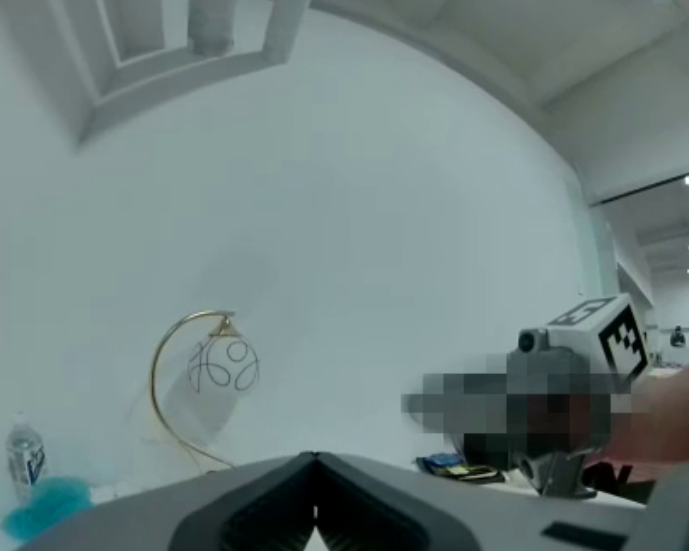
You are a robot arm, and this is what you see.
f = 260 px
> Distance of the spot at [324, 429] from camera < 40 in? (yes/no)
Yes
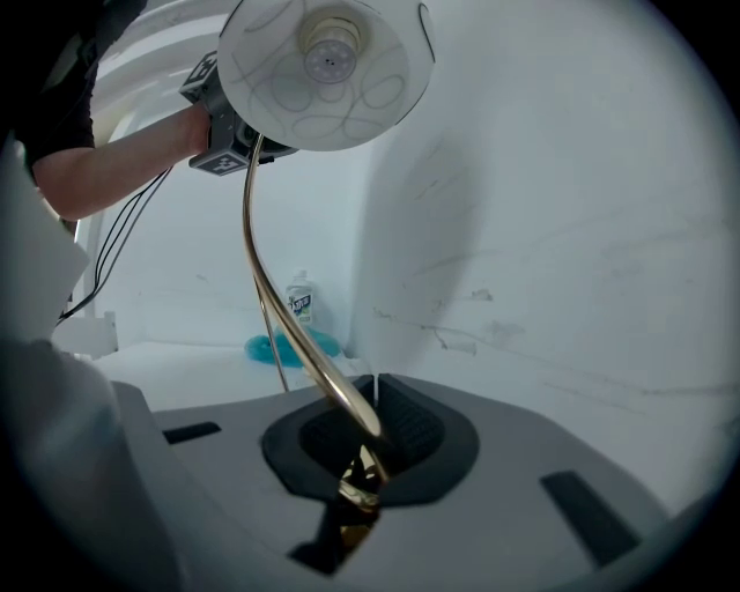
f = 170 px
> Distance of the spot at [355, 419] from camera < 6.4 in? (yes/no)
Yes
